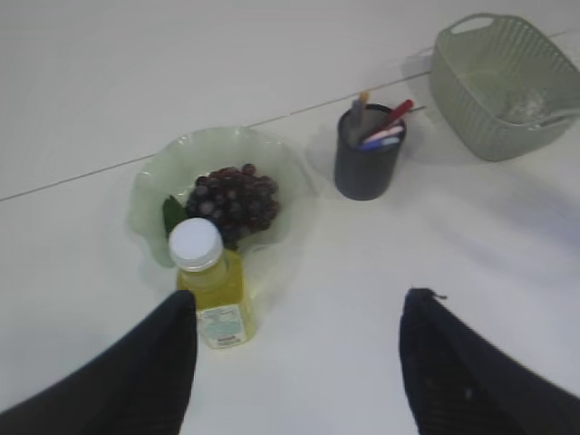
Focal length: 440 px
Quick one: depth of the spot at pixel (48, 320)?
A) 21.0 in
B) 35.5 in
A
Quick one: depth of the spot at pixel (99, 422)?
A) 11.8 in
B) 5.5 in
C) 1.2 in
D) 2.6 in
D
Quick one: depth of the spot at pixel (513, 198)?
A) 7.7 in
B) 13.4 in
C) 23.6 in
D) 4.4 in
C
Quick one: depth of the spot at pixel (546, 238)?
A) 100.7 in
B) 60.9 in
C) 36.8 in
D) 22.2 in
D
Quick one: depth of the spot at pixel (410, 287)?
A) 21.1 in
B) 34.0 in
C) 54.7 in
A
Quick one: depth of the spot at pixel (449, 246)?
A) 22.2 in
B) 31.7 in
A
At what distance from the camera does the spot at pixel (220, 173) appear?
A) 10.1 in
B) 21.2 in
B
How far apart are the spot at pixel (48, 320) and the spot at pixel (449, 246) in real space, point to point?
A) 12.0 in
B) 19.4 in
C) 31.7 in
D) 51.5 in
B
